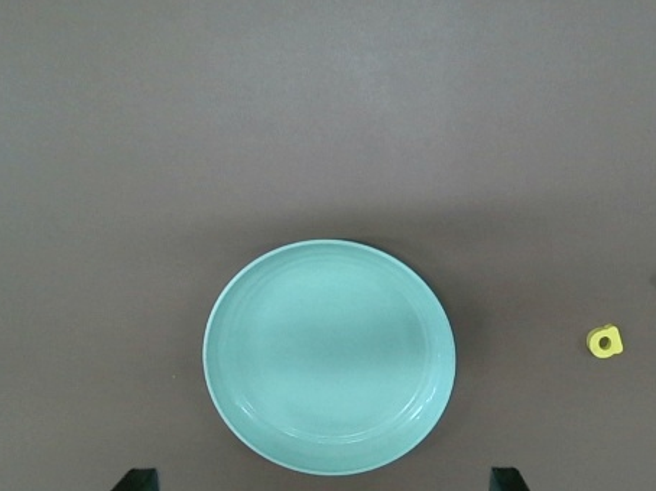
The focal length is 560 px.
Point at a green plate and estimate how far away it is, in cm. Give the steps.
Pixel: (330, 353)
Opposite edges: (203, 357), (454, 357)
Size in pixels = 454 − 203 = 251 px
Actual size ≈ 19.6 cm
Depth = focal length × actual size / size in pixels = 560 × 19.6 / 251 = 43.7 cm
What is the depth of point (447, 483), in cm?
48.7
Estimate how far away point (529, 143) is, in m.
0.420
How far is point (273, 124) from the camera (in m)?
0.420
